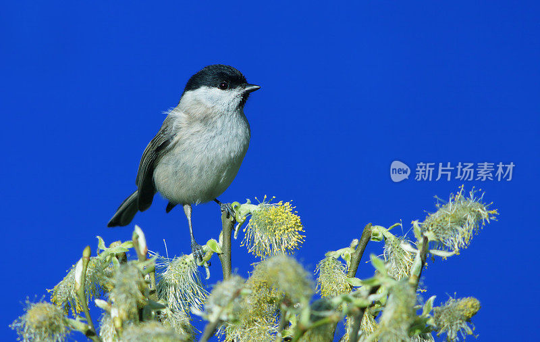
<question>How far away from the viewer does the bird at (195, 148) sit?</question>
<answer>0.367m</answer>
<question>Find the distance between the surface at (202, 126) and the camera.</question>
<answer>0.370m</answer>
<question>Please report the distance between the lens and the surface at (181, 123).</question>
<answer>0.379m</answer>
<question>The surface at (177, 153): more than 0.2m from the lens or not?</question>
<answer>yes</answer>
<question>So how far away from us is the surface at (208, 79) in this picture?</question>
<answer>0.384m</answer>
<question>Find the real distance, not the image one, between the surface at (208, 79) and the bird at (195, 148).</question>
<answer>0.041m</answer>
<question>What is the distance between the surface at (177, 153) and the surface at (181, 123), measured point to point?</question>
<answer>0.017m</answer>
